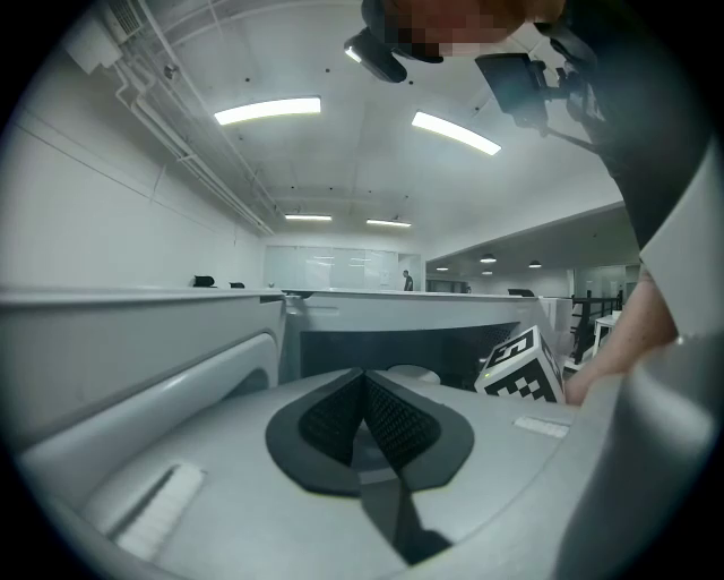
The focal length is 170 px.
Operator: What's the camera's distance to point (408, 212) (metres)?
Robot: About 5.523 metres
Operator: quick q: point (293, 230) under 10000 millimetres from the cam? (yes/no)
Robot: Yes
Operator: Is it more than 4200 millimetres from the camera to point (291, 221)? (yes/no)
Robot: Yes
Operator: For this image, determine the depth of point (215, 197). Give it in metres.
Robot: About 2.825 metres
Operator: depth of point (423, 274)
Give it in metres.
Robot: About 5.992 metres
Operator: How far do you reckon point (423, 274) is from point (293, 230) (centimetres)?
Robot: About 483.8 centimetres
